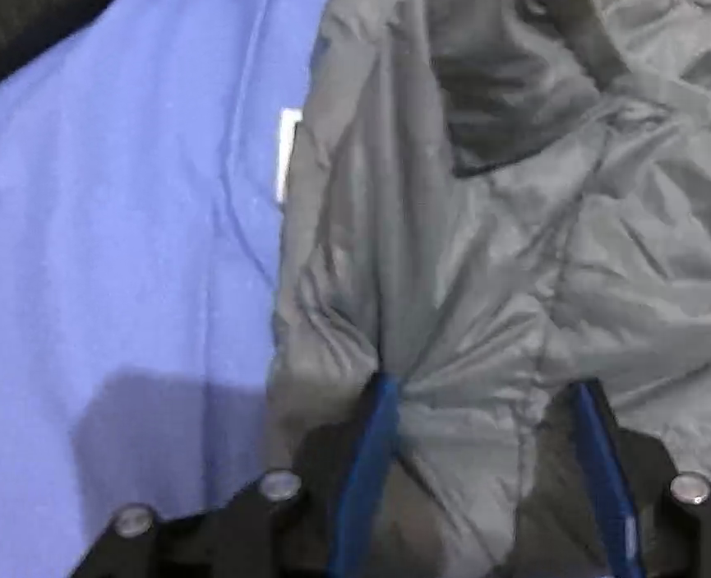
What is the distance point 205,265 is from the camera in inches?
5.73

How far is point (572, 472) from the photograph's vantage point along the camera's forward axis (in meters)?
0.11

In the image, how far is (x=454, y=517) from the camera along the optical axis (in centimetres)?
10.9

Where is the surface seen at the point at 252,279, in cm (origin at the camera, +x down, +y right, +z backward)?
(-0.3, -3.0, -14.5)

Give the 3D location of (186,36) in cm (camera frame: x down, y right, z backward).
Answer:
(-9.7, -7.3, -17.7)

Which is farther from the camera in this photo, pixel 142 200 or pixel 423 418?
pixel 142 200

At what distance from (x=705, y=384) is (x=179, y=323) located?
0.15 metres

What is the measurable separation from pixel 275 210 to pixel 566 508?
0.12m

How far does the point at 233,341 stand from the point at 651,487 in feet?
0.36

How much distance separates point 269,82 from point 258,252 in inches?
2.51

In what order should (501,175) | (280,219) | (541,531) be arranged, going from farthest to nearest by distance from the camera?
(280,219), (501,175), (541,531)

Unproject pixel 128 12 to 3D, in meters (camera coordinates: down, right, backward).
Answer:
(-0.113, -0.105, -0.180)

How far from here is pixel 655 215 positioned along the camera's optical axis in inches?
4.67

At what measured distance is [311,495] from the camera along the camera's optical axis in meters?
0.08

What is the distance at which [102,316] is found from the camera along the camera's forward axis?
0.14 m

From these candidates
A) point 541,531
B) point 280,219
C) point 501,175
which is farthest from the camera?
point 280,219

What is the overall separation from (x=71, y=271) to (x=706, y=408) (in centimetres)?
19.0

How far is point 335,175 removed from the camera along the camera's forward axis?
12.9 cm

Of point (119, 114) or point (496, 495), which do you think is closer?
point (496, 495)

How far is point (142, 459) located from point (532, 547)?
4.10 inches

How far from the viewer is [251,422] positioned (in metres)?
0.13

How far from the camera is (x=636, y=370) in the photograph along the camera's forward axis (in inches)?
4.43

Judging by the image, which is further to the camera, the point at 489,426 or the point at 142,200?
the point at 142,200
